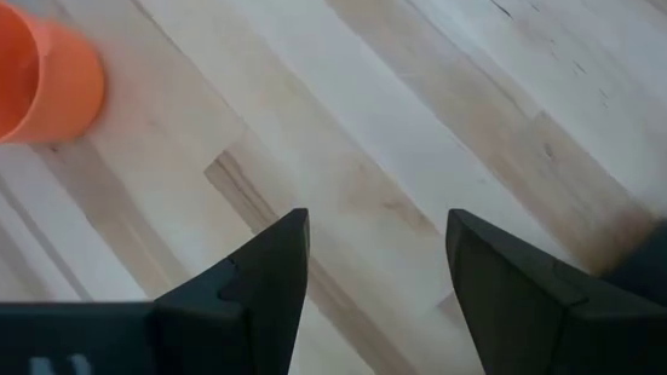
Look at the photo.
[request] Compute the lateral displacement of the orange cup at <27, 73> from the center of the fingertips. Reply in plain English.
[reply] From here, 23.4 centimetres left.
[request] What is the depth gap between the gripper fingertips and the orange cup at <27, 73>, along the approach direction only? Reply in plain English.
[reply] 18.3 centimetres in the pointing direction.
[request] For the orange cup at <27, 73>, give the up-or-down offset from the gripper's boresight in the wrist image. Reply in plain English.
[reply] Moving 1.7 centimetres up aligns it.
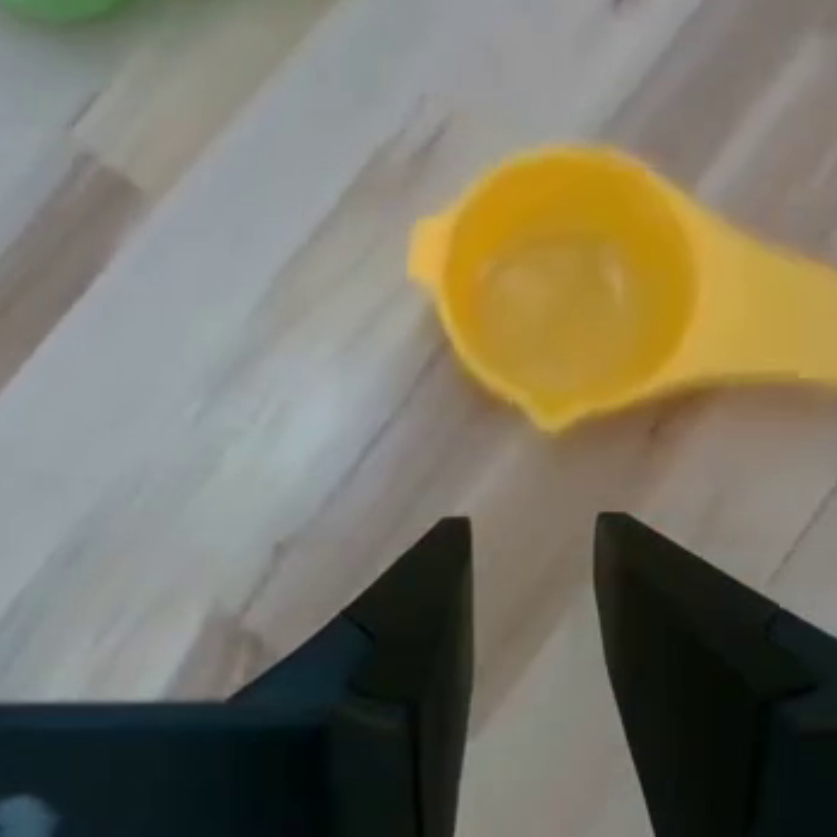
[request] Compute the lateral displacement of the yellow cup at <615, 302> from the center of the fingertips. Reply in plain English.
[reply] From here, 3.6 centimetres right.
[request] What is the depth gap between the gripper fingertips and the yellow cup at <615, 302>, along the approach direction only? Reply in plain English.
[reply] 13.6 centimetres in the pointing direction.
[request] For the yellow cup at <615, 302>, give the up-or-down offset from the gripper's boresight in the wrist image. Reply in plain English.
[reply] Moving 0.7 centimetres up aligns it.
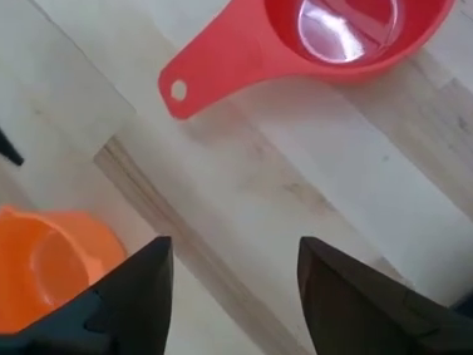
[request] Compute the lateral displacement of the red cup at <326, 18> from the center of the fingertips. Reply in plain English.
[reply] From here, 5.6 centimetres right.
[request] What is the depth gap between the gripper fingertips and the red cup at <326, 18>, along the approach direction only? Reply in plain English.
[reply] 13.5 centimetres in the pointing direction.
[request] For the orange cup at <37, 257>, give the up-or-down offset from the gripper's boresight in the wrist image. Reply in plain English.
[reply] Moving 8.1 centimetres down aligns it.
